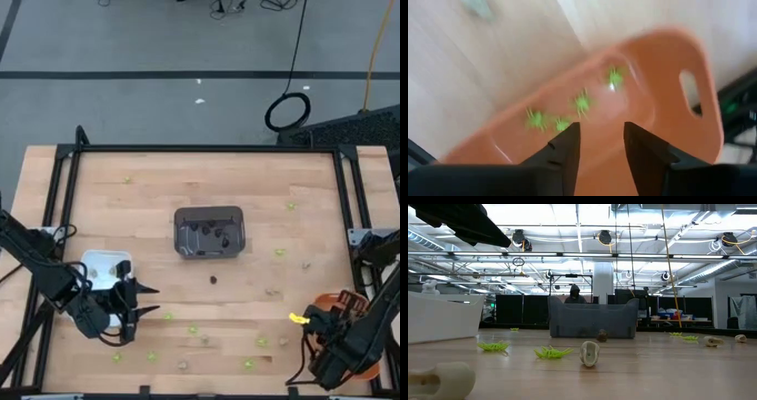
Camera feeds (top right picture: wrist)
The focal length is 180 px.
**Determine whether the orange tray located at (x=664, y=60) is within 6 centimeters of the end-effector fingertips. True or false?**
False.

